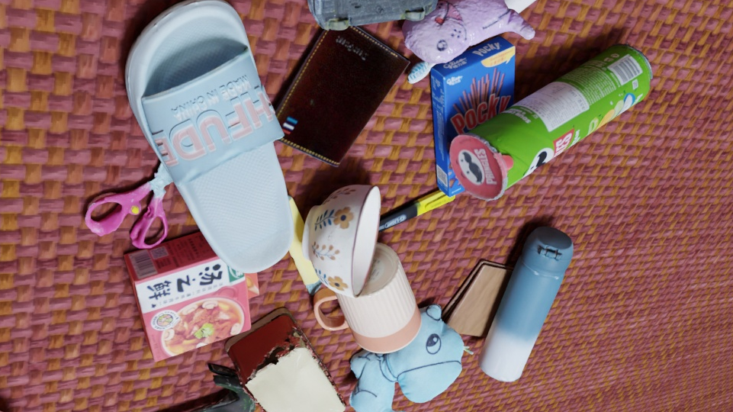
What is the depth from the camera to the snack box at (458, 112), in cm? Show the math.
Opposite edges: (464, 51), (463, 191)
Real size parallel to the image plane ~ 14.5 cm
Size in pixels = sqrt((464 - 463)**2 + (191 - 51)**2) = 140 px
Focal length ~ 700 px
Distance from the camera = focal length * real size / size in pixels = 700 * 14.5 / 140 = 72.5 cm
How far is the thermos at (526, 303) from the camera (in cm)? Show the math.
Opposite edges: (558, 229), (494, 379)
Real size parallel to the image plane ~ 21.8 cm
Size in pixels = sqrt((558 - 494)**2 + (379 - 229)**2) = 163 px
Distance from the camera = focal length * real size / size in pixels = 700 * 21.8 / 163 = 93.6 cm
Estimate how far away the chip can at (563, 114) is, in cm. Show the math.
Opposite edges: (456, 177), (650, 64)
Real size parallel to the image plane ~ 23.0 cm
Size in pixels = sqrt((650 - 456)**2 + (177 - 64)**2) = 225 px
Distance from the camera = focal length * real size / size in pixels = 700 * 23.0 / 225 = 71.6 cm
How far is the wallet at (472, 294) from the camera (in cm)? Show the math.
Opposite edges: (489, 261), (460, 334)
Real size parallel to the image plane ~ 10.7 cm
Size in pixels = sqrt((489 - 460)**2 + (334 - 261)**2) = 79 px
Distance from the camera = focal length * real size / size in pixels = 700 * 10.7 / 79 = 94.8 cm
